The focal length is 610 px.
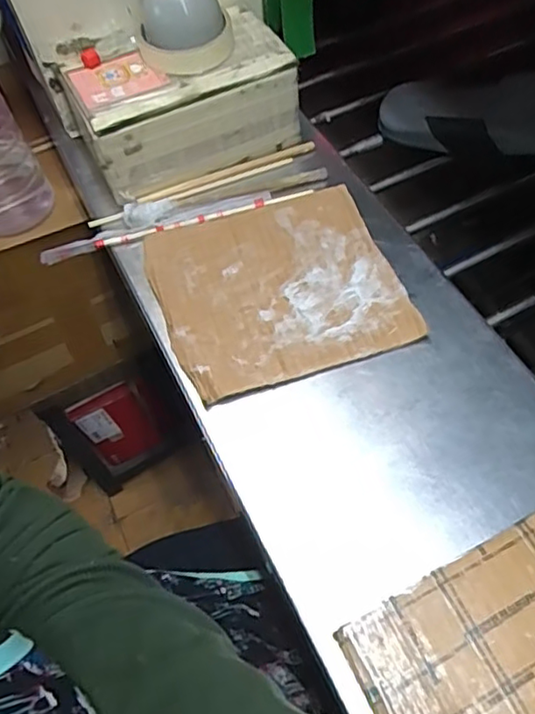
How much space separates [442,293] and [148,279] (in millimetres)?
246

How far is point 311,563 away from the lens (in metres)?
0.399

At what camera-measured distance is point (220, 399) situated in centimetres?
45.9

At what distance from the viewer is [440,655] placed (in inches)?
14.16

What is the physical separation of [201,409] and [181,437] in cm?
80.4

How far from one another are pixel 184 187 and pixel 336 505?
0.328 meters

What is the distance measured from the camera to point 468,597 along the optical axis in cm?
37.4

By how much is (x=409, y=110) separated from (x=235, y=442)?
41.1cm

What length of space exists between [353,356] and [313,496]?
0.112m

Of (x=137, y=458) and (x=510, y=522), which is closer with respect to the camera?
(x=510, y=522)

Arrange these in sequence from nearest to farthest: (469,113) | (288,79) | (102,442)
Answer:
1. (288,79)
2. (469,113)
3. (102,442)

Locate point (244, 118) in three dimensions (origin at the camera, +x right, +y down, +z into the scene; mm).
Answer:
(-20, -219, 553)

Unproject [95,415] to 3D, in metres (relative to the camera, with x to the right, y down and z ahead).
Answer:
(-0.291, 0.098, 1.064)

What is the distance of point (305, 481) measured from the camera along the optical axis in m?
0.427

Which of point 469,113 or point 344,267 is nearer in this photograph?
point 344,267

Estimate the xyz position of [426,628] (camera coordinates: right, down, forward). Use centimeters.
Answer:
(9.6, 16.2, 36.8)

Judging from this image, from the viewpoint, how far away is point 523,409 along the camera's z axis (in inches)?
17.32

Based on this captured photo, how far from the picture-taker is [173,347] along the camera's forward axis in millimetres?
480

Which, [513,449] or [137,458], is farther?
[137,458]

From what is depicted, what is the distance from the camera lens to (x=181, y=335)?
483mm

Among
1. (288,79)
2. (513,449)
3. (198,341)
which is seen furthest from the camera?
(288,79)

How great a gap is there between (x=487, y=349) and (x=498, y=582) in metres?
0.175

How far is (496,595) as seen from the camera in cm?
37.2
